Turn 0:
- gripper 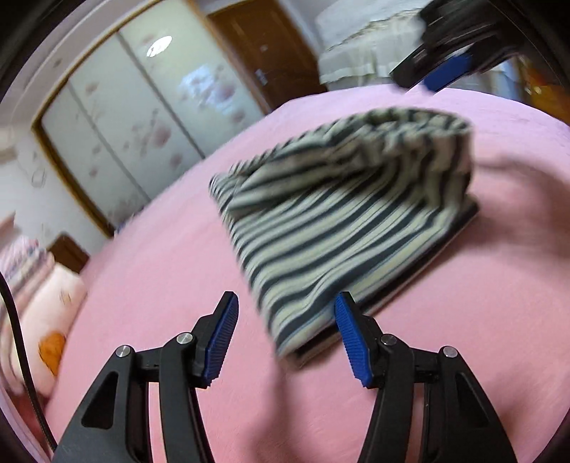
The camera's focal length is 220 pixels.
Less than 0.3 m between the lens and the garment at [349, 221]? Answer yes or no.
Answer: yes
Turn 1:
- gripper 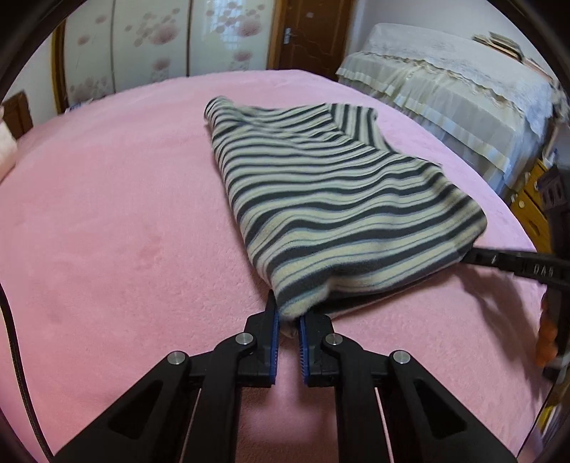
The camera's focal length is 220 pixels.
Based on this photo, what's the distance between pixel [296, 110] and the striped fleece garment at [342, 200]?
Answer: 0.20 m
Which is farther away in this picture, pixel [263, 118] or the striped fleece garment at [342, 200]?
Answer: pixel [263, 118]
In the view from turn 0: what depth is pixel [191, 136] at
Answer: 1.75 m
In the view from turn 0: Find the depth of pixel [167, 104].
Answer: 1.50 m
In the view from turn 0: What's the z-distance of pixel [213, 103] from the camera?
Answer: 1.65 m
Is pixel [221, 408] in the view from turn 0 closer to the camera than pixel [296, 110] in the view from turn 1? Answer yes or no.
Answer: yes
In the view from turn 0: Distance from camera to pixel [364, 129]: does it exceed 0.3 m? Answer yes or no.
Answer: no
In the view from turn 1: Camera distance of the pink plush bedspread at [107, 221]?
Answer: 0.18 m
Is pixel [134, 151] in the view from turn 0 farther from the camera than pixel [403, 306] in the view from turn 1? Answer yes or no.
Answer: yes
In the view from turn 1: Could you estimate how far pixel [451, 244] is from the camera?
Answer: 0.15 m
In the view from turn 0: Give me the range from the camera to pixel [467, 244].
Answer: 0.13 m
